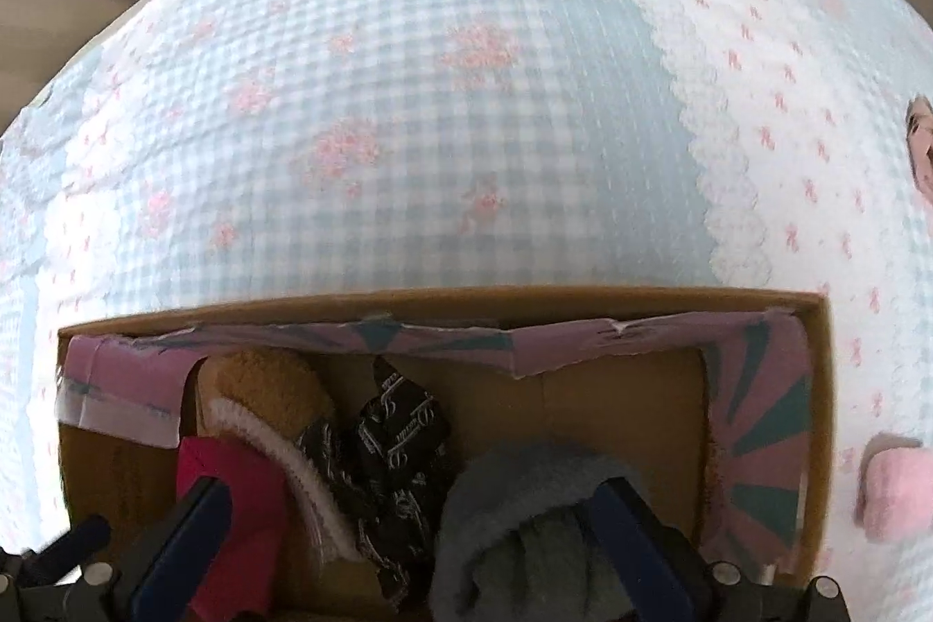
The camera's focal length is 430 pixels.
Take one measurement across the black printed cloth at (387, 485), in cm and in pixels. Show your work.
Real size ~ 6.2 cm
Opposite edges: (340, 511), (453, 451)
Size in the image = sqrt((453 - 340)**2 + (511 - 451)**2) = 128 px
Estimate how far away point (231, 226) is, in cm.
24.0
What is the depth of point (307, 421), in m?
0.199
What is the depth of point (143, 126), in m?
0.283
